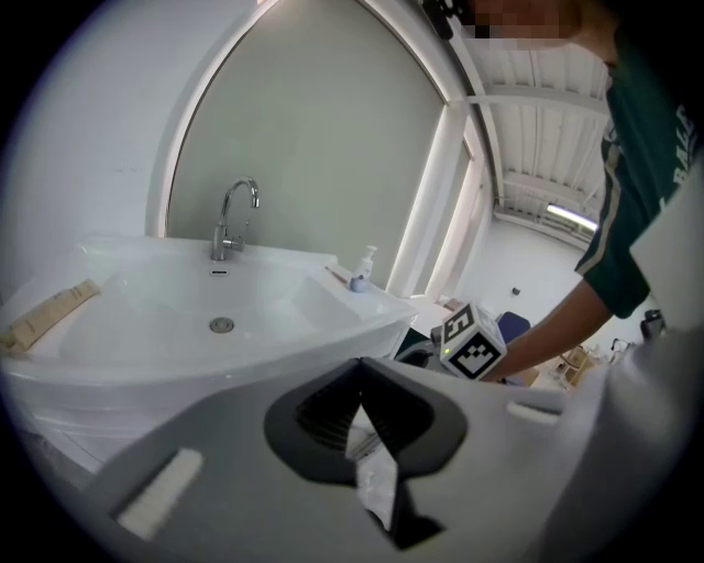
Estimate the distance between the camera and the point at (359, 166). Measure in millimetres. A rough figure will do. 846
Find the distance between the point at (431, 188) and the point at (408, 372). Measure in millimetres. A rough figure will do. 1594
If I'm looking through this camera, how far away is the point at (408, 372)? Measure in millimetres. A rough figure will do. 80
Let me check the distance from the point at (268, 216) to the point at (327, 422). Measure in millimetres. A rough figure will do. 777
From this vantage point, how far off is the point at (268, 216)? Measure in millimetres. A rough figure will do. 659
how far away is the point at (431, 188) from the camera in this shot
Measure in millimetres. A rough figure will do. 1264
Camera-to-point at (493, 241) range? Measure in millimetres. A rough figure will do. 3067
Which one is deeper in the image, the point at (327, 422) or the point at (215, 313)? point at (215, 313)
